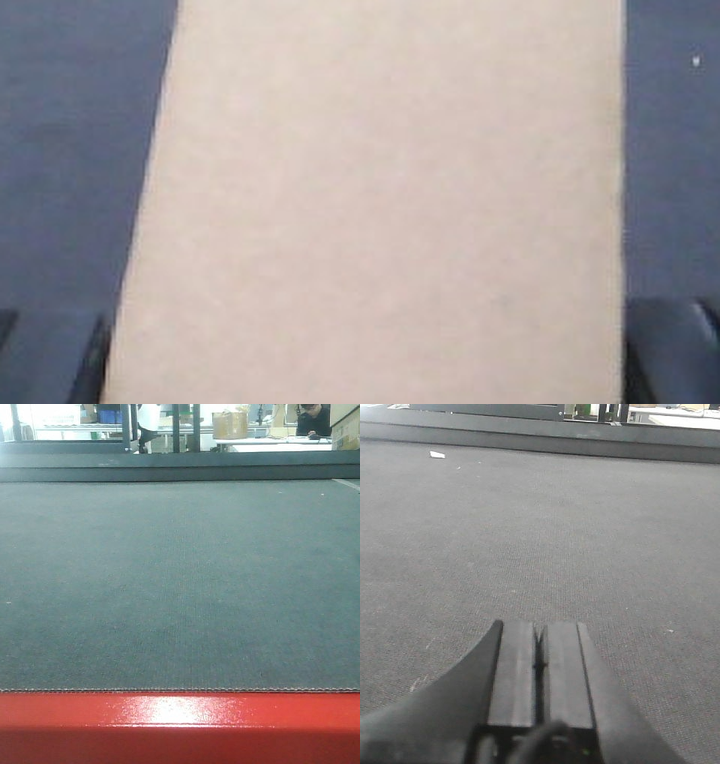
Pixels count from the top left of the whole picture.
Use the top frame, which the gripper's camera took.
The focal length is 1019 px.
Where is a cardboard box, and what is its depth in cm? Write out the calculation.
Location: (393, 106)
Edges: (156, 124), (621, 127)
Size in the image = √((621 - 156)² + (127 - 124)²) = 465 px
Real size ≈ 4.2 cm
Distance from the camera = focal length × real size / size in the image = 1019 × 4.2 / 465 = 9.2 cm
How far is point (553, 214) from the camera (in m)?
0.09
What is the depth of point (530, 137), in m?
0.09
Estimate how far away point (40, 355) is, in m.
0.09
